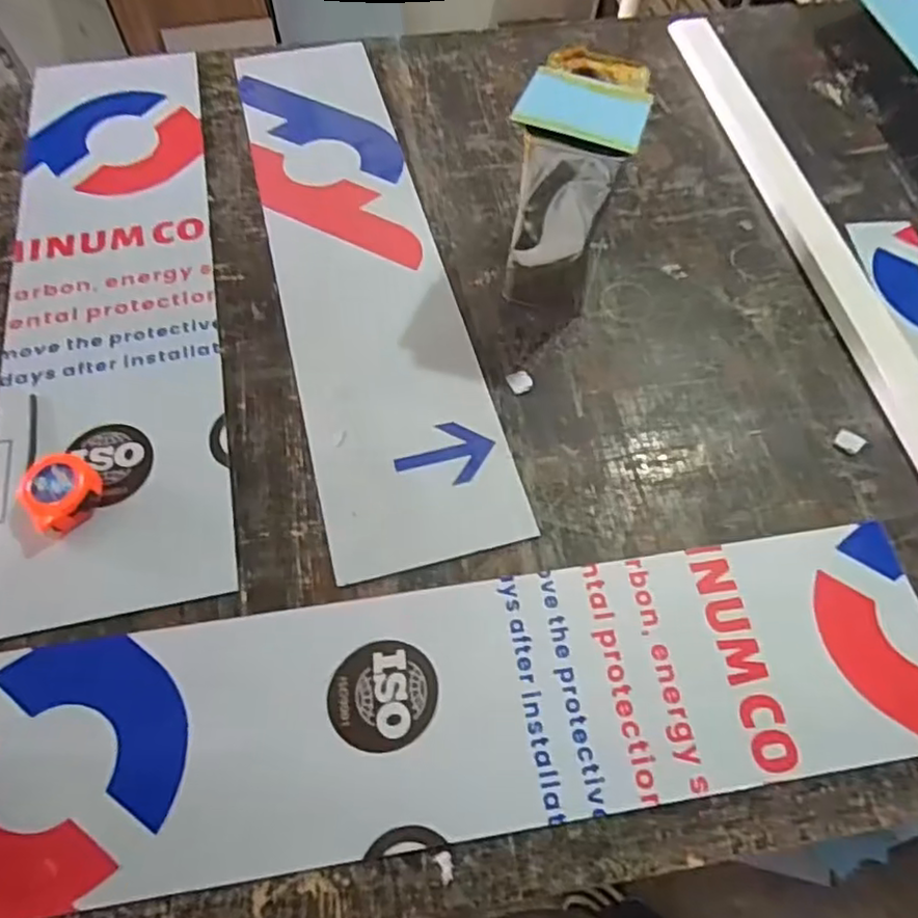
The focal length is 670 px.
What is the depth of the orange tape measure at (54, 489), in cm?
68.3
